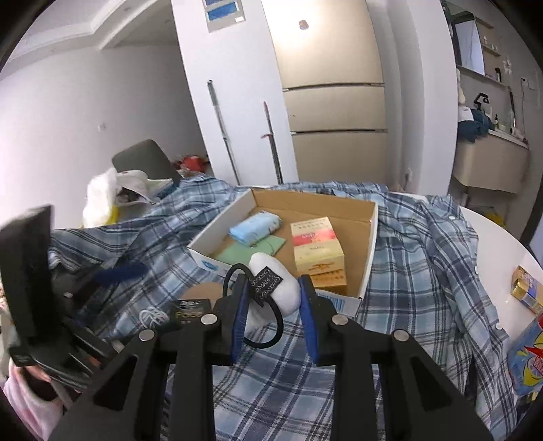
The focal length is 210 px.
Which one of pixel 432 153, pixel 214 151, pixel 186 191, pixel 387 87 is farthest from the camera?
pixel 214 151

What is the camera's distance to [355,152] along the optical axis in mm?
997

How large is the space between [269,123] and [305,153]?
0.356m

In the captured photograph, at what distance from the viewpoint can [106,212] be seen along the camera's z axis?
37.9 centimetres

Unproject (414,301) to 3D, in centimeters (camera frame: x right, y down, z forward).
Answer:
(17.2, 8.9, 19.4)

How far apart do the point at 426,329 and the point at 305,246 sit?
180 mm

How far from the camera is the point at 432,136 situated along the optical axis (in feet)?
2.737

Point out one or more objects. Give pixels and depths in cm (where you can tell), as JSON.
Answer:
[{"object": "white soft pouch", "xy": [277, 283], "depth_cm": 11.2}, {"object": "white table", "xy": [502, 257]}, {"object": "plaid cloth", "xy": [424, 271], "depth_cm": 21.2}, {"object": "open cardboard box", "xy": [369, 244]}]

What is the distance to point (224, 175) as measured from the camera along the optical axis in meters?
1.948

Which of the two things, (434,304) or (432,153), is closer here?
(434,304)

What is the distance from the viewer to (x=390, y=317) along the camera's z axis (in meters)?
0.189

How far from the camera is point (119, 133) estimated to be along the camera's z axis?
77.93 inches

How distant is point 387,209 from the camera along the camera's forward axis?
12.27 inches

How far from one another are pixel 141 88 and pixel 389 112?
10.143ft

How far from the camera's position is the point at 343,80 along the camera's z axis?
784 mm

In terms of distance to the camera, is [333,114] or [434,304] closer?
[434,304]

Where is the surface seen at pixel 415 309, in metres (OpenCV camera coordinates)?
(0.167, 0.096, 0.185)

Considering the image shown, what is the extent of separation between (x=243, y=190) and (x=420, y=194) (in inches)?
46.87
